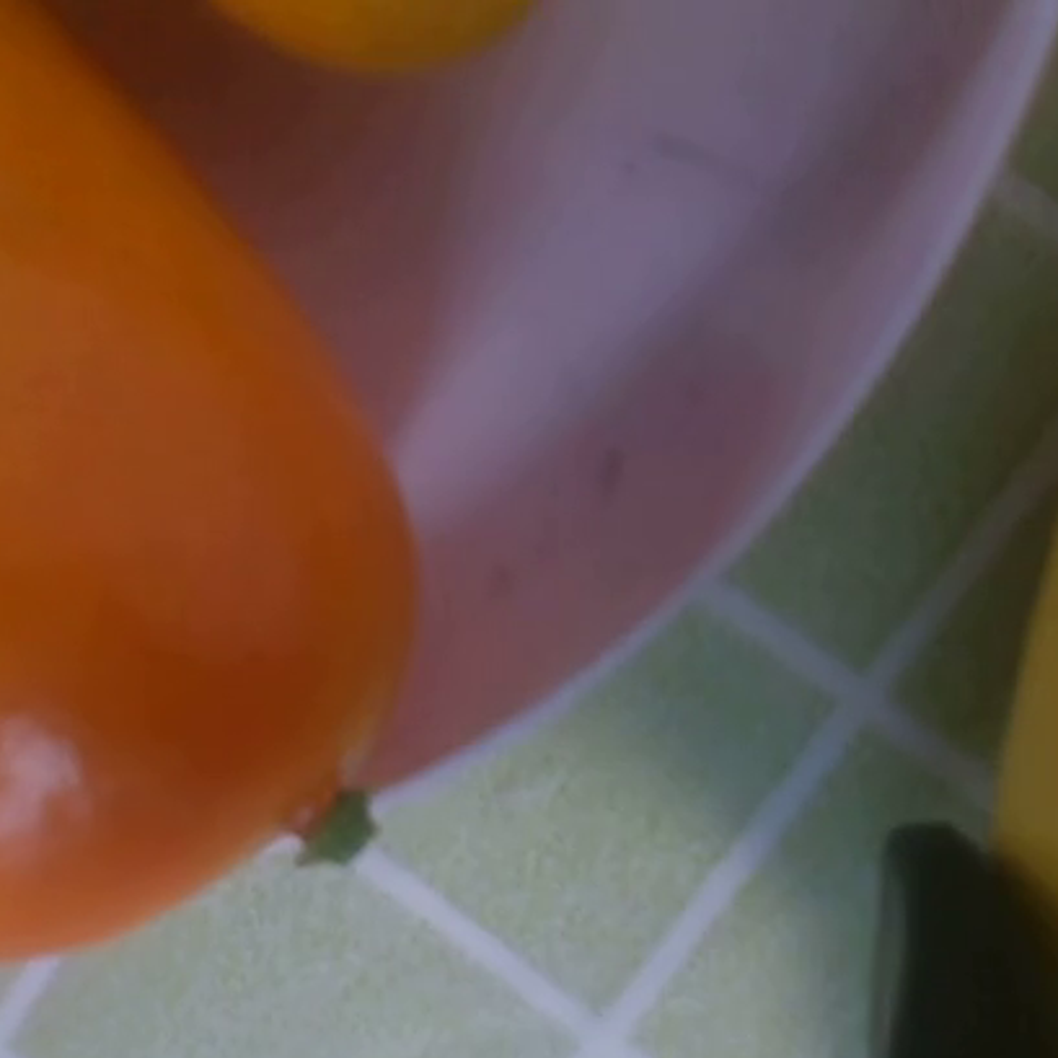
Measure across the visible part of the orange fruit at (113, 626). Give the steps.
Real size ≈ 5.6 cm
Edges: (113, 97), (113, 932)
Size in pixels = 932 - 97 = 835 px
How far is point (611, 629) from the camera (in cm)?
13.0
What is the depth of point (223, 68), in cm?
13.2
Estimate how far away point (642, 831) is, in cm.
13.8
